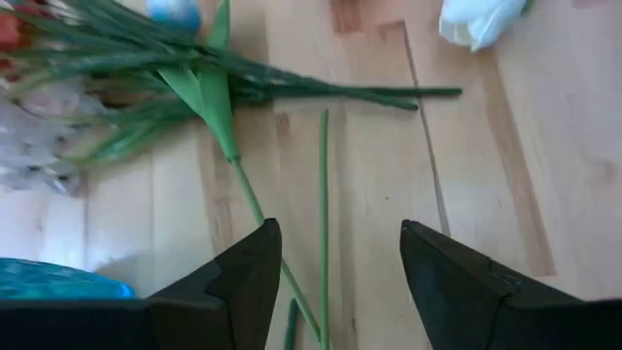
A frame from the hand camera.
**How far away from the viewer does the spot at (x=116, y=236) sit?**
20.4 centimeters

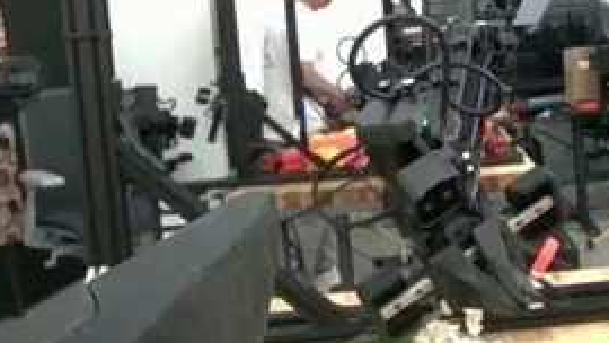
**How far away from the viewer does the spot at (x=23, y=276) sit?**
388.3 centimeters

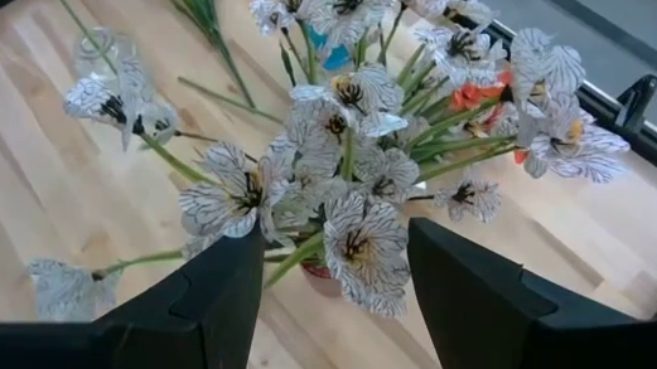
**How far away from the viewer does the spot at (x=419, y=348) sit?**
39.2 centimeters

